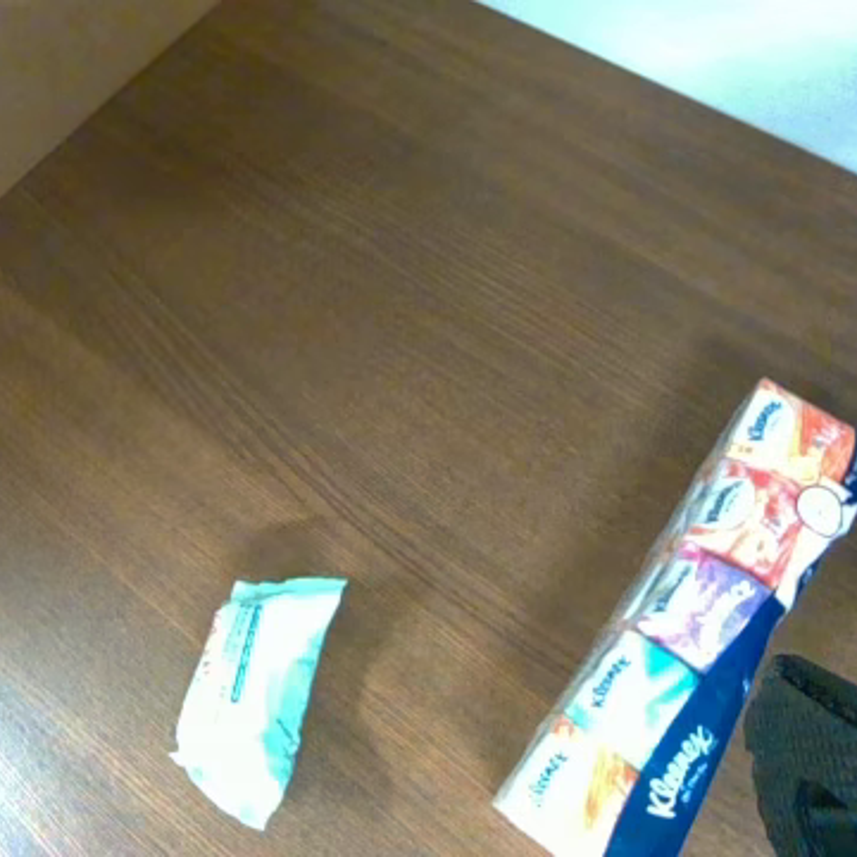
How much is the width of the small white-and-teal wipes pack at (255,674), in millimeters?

59 millimeters

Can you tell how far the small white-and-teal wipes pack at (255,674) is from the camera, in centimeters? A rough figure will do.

39 centimeters

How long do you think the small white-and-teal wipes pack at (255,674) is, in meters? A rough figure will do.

0.11 meters

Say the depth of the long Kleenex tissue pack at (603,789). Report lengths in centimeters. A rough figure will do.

35 centimeters

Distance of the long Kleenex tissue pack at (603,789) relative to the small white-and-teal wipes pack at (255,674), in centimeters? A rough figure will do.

17 centimeters

